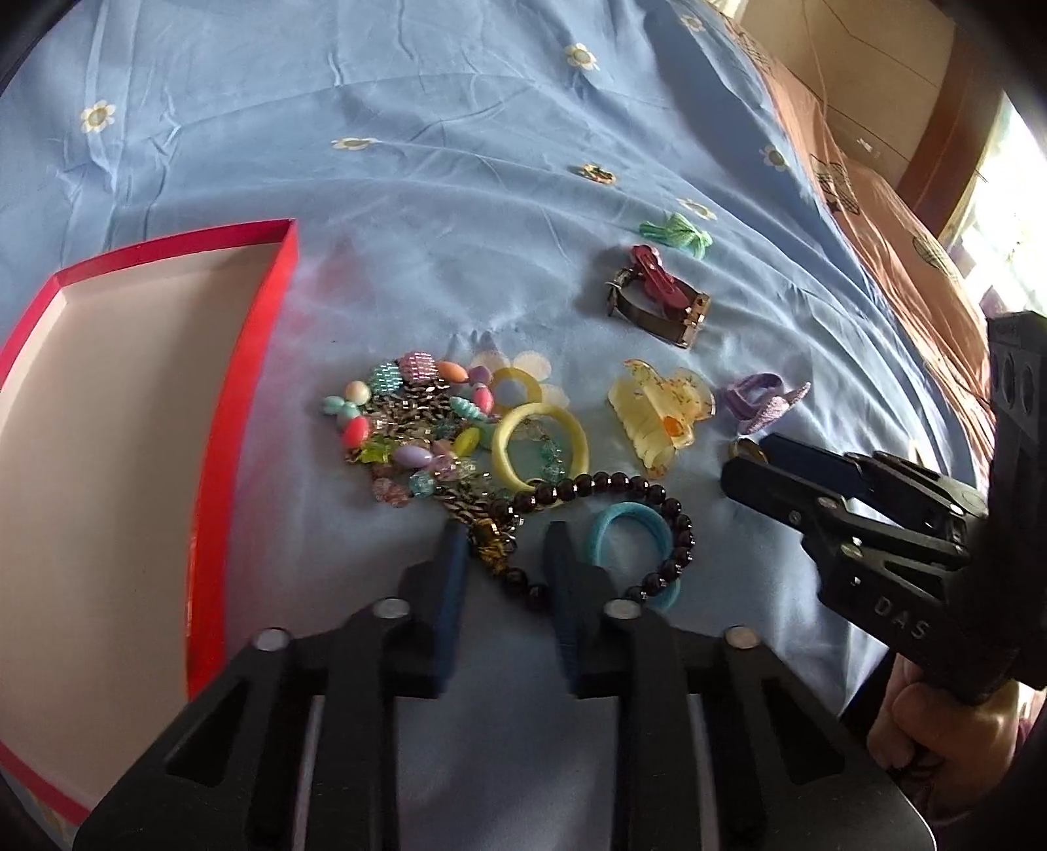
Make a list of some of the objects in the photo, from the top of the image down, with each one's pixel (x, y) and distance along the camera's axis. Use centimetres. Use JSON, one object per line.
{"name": "green hair bow", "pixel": [678, 232], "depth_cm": 22.9}
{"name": "yellow ring bangle", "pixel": [534, 393], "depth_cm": 16.8}
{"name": "purple hair tie", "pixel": [757, 400], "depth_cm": 16.1}
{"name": "yellow hair claw clip", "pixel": [658, 414], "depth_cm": 13.8}
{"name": "yellow ring bangle", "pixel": [580, 463], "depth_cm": 14.3}
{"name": "blue ring bangle", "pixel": [648, 517], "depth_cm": 13.3}
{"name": "dark beaded bracelet", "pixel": [493, 538], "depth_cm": 12.1}

